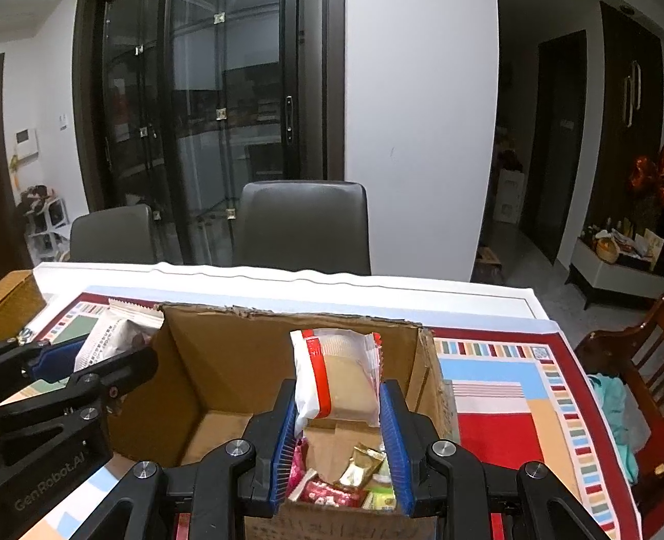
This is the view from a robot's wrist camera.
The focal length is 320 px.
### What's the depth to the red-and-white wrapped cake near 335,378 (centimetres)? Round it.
Roughly 11 cm from the viewpoint.

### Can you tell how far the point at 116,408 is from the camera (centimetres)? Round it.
Maybe 11 cm.

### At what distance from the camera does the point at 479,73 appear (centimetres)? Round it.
Somewhere near 95 cm.

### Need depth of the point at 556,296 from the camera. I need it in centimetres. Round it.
I'd estimate 182 cm.

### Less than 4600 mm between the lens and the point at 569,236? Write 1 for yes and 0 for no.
1

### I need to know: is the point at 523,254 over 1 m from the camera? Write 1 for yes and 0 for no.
1

